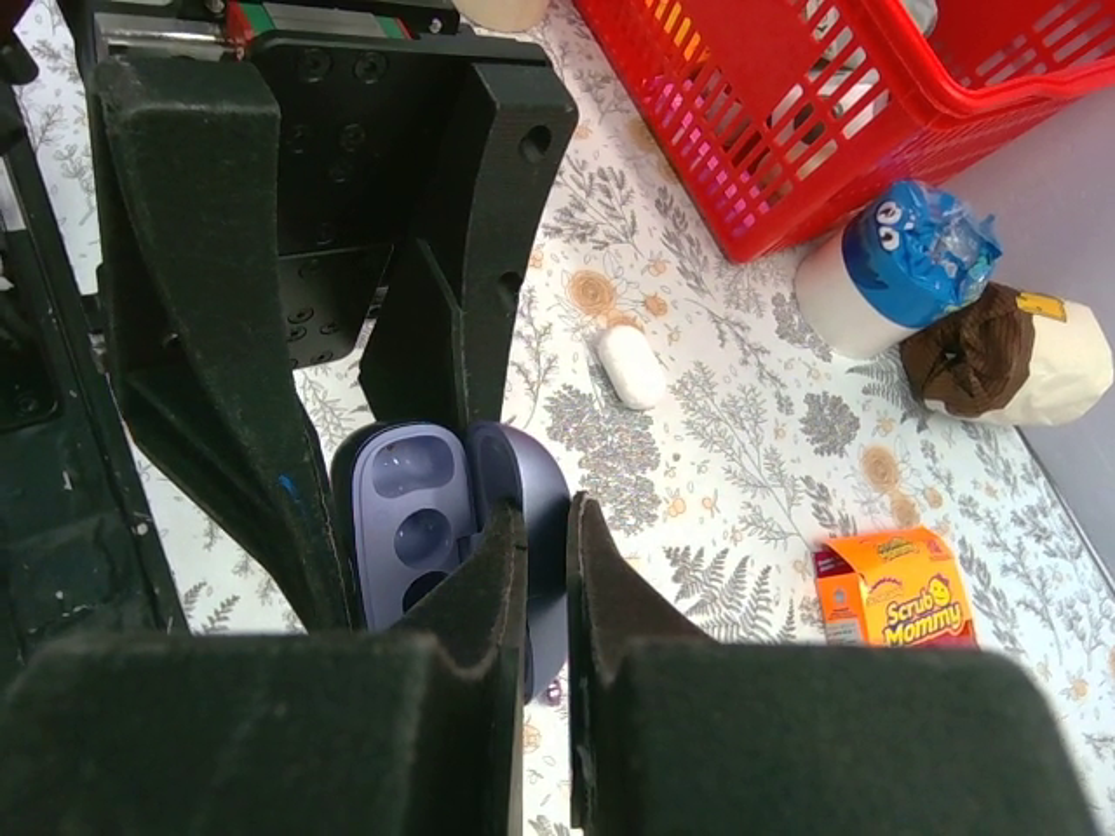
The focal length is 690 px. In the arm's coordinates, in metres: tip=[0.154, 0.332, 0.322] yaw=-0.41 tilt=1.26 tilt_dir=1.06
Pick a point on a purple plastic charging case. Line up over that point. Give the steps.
Purple plastic charging case: pixel (427, 488)
Where the gripper would land: (551, 513)
Gap right in the image ≈ -0.027 m
Gap up in the image ≈ 0.005 m
Image right, in the arm's axes = (cos(yaw), sin(yaw)) = (cos(-0.41), sin(-0.41)) = (0.917, -0.399)
Image up, in the arm's axes = (-sin(yaw), cos(yaw)) = (0.399, 0.917)
Move = gap right × image right + gap up × image up = -0.027 × (0.917, -0.399) + 0.005 × (0.399, 0.917) = (-0.023, 0.015) m
Target = tip + move = (0.154, 0.332) + (-0.023, 0.015) = (0.131, 0.347) m
Distance to move = √((-0.023)² + 0.015²) = 0.027 m
Lined up already (within 0.02 m)? 0.027 ≥ 0.02, so no
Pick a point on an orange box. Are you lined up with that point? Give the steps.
Orange box: pixel (889, 587)
Where the gripper would land: (551, 513)
Gap right in the image ≈ 0.336 m
Gap up in the image ≈ 0.035 m (measured in the arm's xy plane; from this camera angle, the point appears below the landing spot)
Image right, in the arm's axes = (cos(yaw), sin(yaw)) = (cos(-0.41), sin(-0.41)) = (0.917, -0.399)
Image up, in the arm's axes = (-sin(yaw), cos(yaw)) = (0.399, 0.917)
Move = gap right × image right + gap up × image up = 0.336 × (0.917, -0.399) + 0.035 × (0.399, 0.917) = (0.322, -0.102) m
Target = tip + move = (0.154, 0.332) + (0.322, -0.102) = (0.476, 0.230) m
Distance to move = √(0.322² + (-0.102)²) = 0.338 m
Lined up (within 0.02 m)? 0.338 ≥ 0.02, so no
